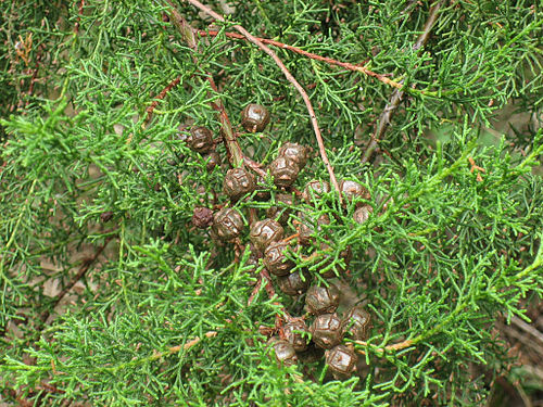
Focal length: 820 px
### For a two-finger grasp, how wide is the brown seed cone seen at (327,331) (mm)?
20

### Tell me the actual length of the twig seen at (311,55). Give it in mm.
134

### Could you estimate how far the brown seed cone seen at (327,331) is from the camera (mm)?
461

